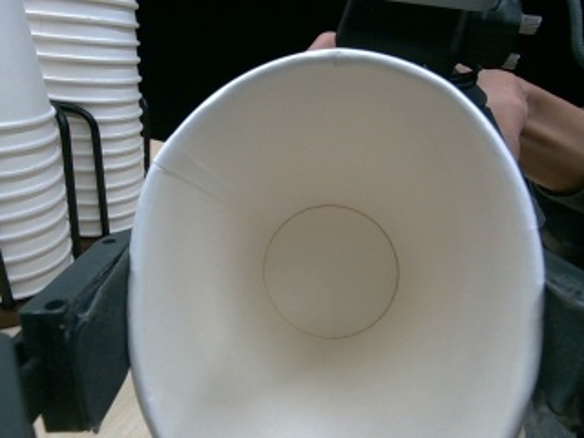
pixel (x=61, y=353) distance from viewpoint ... 0.061 m
farther from viewpoint pixel (x=323, y=345) vs pixel (x=24, y=342) ... pixel (x=323, y=345)
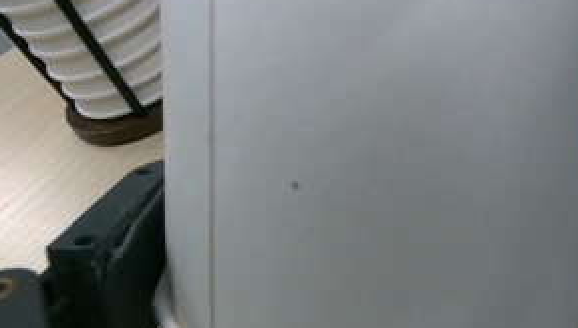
pixel (x=140, y=104) distance from viewpoint ... 0.256 m
farther from viewpoint pixel (x=487, y=8) vs pixel (x=130, y=6) ... pixel (x=130, y=6)
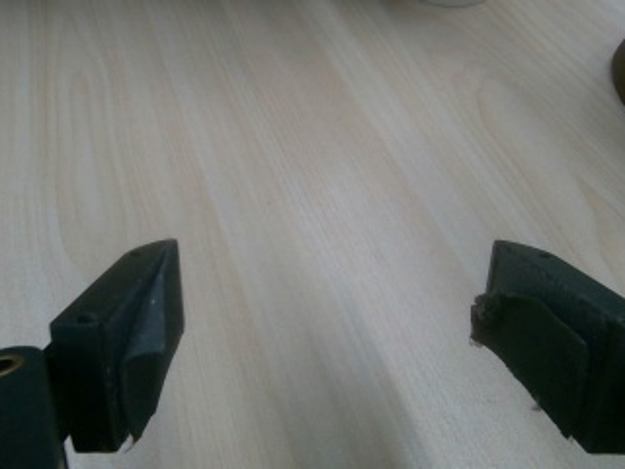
pixel (x=586, y=90) distance from viewpoint ... 0.215 m
farther from viewpoint pixel (x=268, y=161) vs pixel (x=88, y=409) ... pixel (x=268, y=161)
